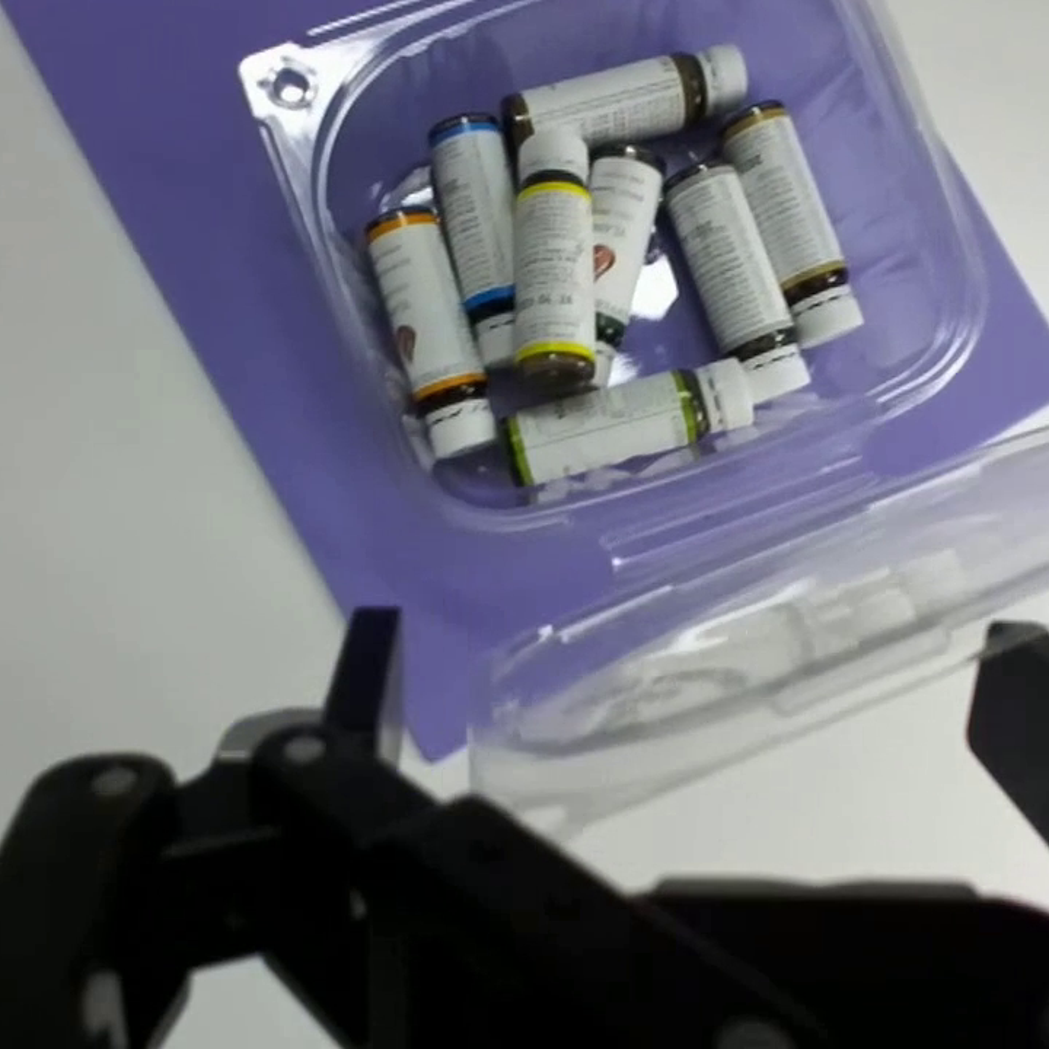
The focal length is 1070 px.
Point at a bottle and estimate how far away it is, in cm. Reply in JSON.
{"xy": [647, 417], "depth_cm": 33.0}
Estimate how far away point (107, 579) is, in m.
0.350
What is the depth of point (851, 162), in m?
0.368
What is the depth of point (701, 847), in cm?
35.5
